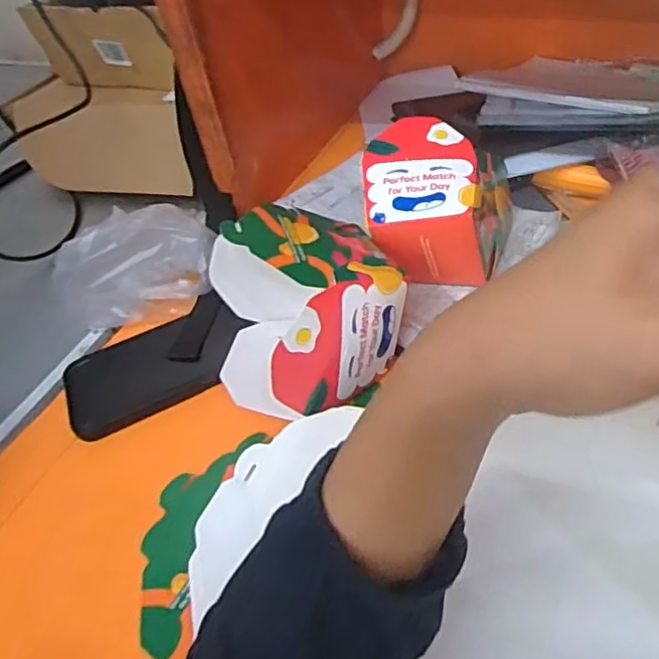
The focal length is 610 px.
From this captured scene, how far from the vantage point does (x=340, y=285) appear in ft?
1.38

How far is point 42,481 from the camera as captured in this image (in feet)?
1.58

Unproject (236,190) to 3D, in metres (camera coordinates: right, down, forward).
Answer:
(-0.089, -0.143, 0.619)

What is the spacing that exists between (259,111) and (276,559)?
0.51 metres

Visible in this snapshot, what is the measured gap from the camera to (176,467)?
510 mm

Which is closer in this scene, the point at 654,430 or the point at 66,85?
the point at 654,430

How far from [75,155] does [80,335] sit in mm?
300

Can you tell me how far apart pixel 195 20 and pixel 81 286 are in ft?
0.80

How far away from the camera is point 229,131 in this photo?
1.949ft

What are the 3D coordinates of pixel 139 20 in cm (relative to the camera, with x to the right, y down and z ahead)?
(-21.2, -35.3, 68.7)

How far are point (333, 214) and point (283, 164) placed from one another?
0.10m

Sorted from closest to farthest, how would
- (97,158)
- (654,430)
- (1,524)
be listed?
(654,430) → (1,524) → (97,158)

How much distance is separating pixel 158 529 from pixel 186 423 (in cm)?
9.8

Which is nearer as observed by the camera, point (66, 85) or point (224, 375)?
point (224, 375)

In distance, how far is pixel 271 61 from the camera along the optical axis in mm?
648

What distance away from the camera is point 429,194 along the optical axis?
0.48 m

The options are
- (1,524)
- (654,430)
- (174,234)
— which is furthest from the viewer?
(174,234)

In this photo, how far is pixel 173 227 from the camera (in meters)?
0.55

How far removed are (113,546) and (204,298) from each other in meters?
0.20

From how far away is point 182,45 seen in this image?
0.52 meters

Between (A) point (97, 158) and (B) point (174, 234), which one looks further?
(A) point (97, 158)

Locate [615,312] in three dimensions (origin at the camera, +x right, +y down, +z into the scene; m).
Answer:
(0.072, -0.004, 0.145)

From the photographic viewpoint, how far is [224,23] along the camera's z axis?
553mm
